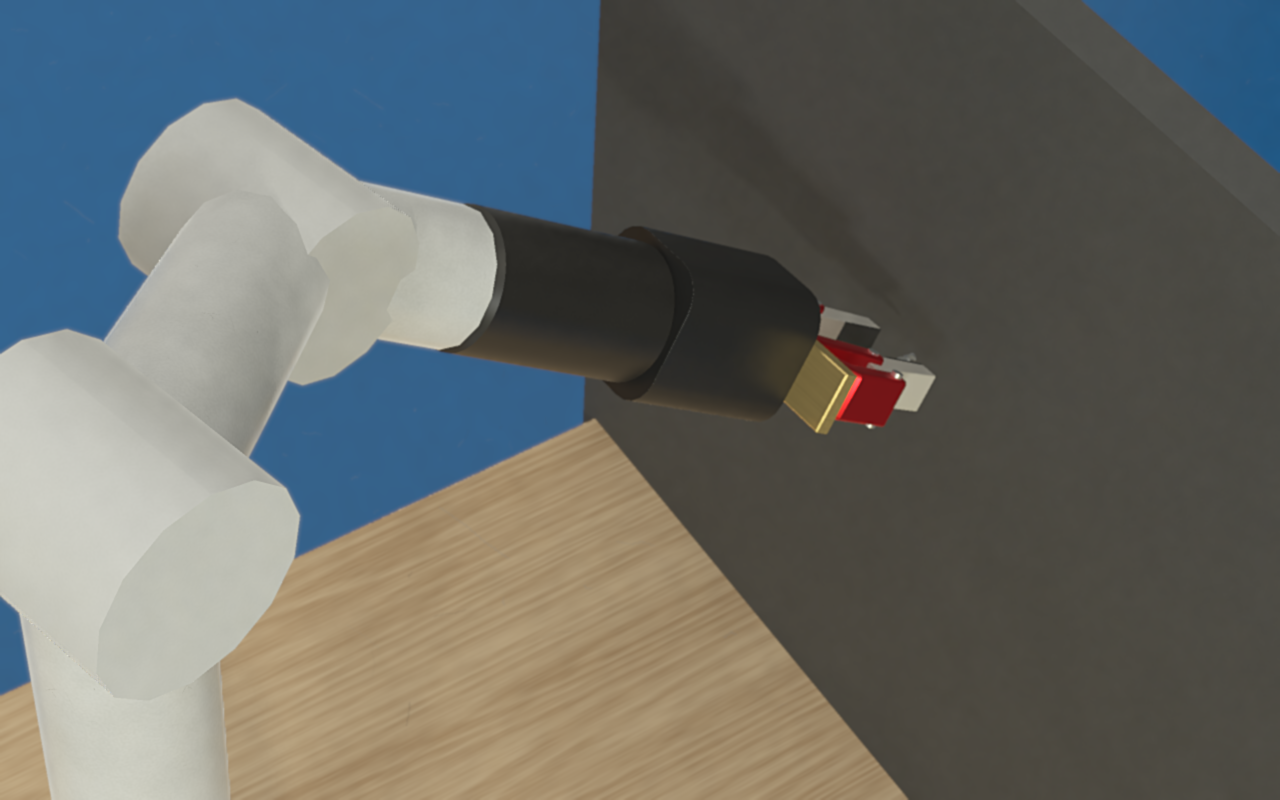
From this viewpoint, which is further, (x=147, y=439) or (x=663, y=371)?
(x=663, y=371)

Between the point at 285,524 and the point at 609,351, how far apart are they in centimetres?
24.7

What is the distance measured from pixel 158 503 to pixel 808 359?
361mm

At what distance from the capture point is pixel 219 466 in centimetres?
55.6

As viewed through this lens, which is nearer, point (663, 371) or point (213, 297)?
point (213, 297)

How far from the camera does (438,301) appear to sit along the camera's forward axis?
0.758 meters

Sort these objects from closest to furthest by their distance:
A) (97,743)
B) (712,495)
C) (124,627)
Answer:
(124,627), (97,743), (712,495)

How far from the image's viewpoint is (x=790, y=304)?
0.849m

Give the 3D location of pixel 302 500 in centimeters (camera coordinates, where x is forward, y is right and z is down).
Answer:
(245.3, -34.3, 10.2)

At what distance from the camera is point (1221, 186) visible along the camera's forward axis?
77.2 cm

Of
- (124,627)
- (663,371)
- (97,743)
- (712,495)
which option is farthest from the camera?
(712,495)

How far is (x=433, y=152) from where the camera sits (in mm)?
2795

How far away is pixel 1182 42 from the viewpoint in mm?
2981

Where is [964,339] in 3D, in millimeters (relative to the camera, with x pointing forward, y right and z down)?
(945, 127, -24)

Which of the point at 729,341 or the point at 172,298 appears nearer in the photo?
the point at 172,298

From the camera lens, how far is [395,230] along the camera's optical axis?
728 mm

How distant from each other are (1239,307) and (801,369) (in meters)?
0.158

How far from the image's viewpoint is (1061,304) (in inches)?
34.54

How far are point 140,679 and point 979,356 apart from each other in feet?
1.501

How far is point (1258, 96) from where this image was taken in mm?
2922

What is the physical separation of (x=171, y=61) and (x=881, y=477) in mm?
1991

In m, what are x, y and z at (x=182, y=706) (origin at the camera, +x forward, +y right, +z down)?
(0.608, -0.115, 0.077)

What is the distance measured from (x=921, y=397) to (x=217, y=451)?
16.00 inches
